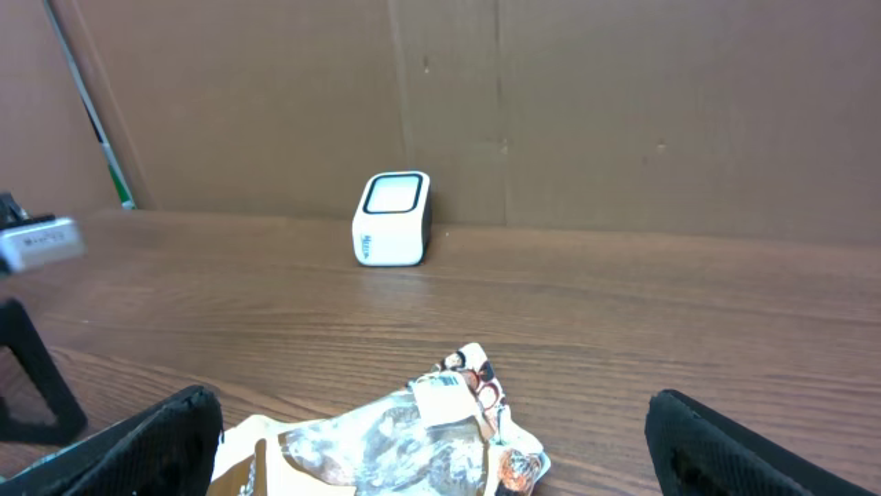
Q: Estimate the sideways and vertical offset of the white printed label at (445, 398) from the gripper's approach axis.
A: 0.5 centimetres right / 15.3 centimetres down
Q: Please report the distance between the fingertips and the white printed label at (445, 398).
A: approx. 22.6 centimetres
